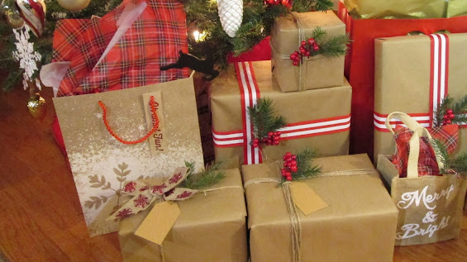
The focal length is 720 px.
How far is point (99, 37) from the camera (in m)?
1.700
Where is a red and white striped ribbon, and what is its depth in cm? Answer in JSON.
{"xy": [286, 131], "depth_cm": 176.9}
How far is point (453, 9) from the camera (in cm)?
176.5
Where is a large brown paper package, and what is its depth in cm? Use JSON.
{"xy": [416, 88], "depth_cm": 173.7}
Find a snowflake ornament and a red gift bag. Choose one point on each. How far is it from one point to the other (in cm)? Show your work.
Snowflake ornament: pixel (26, 56), depth ≈ 181.7 cm
Red gift bag: pixel (366, 60), depth ≈ 179.6 cm
Gap across the image ≈ 85.9 cm
Depth gap = 181.7 - 179.6 = 2.1 cm
Total distance = √(gap across the image² + depth gap²) = √(85.9² + 2.1²) = 85.9 cm
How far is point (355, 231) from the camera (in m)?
1.582
